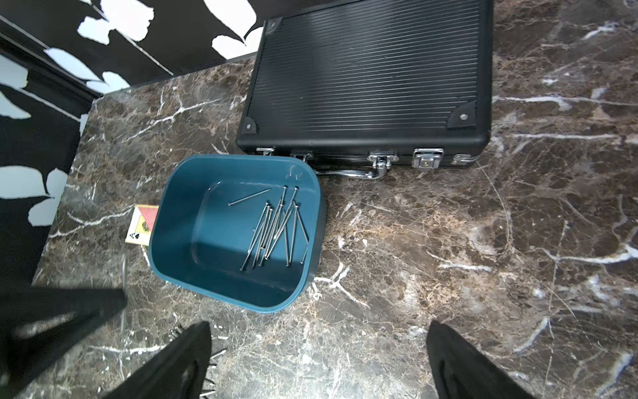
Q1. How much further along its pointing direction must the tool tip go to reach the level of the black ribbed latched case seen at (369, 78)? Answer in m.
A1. 0.232 m

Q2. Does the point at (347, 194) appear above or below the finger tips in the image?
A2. above

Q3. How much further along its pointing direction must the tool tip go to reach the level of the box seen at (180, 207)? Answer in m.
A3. 0.242 m

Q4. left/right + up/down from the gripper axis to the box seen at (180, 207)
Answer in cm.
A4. left by 21.1 cm; down by 7.0 cm

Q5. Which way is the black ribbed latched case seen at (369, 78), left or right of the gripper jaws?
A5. right

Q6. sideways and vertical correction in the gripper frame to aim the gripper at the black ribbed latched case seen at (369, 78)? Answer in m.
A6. right by 0.060 m; up by 0.093 m

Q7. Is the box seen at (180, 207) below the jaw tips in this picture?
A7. no

